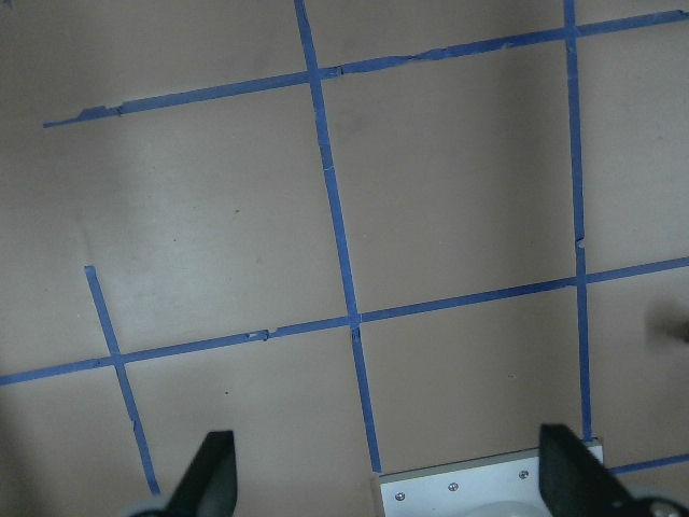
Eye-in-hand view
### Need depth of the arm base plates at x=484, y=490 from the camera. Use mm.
566mm

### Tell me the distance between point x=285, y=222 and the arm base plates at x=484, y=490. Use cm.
37.6cm

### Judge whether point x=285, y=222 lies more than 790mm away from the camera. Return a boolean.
False

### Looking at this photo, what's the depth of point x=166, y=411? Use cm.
53.2cm

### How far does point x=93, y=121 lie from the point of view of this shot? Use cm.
45.6cm

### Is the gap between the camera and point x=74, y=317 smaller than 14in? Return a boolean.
False

